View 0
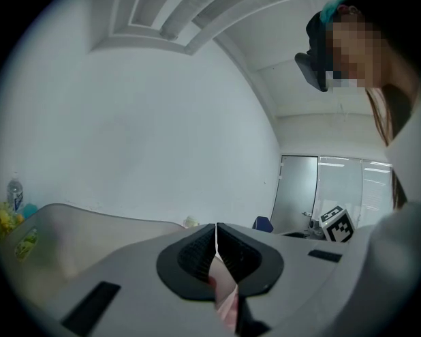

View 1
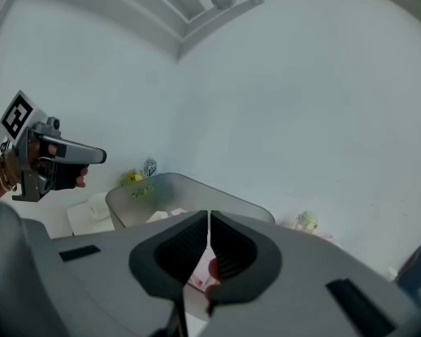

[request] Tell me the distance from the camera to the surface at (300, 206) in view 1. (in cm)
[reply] 51
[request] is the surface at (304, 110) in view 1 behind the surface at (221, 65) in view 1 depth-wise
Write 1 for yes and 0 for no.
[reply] 0
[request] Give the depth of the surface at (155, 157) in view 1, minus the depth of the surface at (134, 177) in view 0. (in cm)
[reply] 34
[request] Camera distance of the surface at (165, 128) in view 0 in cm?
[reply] 52
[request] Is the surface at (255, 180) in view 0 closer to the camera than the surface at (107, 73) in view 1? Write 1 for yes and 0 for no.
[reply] 0
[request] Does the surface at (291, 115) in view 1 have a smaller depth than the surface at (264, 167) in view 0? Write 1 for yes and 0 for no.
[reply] 1
